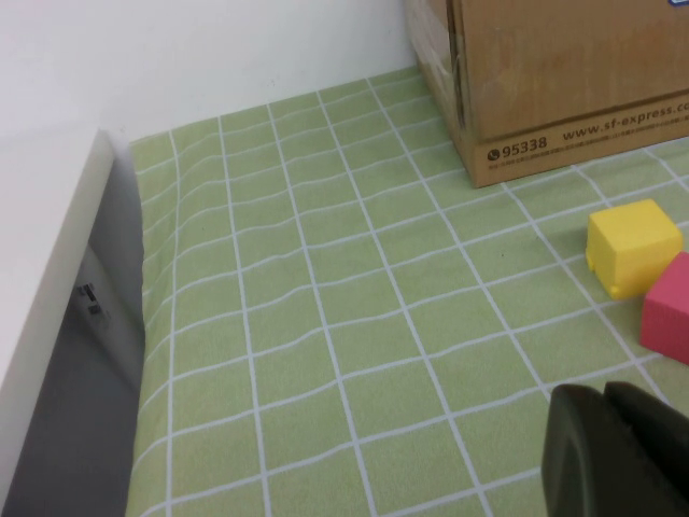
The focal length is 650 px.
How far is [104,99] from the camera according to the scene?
23.88 inches

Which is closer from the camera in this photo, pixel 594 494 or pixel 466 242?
pixel 594 494

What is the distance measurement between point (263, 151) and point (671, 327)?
360 mm

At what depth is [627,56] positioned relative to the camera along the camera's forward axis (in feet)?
1.319

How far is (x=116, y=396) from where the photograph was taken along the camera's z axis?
0.759 m

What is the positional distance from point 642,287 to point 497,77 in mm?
152

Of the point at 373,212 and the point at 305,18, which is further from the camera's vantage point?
the point at 305,18

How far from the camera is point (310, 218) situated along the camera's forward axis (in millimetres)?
476

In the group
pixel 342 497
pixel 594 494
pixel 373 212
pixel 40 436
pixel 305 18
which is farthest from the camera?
pixel 40 436

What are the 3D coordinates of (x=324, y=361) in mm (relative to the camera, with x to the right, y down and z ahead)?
(-9, 54, 369)

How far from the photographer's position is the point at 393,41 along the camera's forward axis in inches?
23.82

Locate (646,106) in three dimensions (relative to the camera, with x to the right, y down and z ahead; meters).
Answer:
(0.200, -0.105, 0.429)

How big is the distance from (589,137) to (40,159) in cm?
46.3

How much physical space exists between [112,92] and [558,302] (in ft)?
1.459

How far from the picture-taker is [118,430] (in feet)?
2.619

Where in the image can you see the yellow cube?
(635, 246)

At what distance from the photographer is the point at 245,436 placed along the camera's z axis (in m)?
0.342

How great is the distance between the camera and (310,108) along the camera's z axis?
604 millimetres
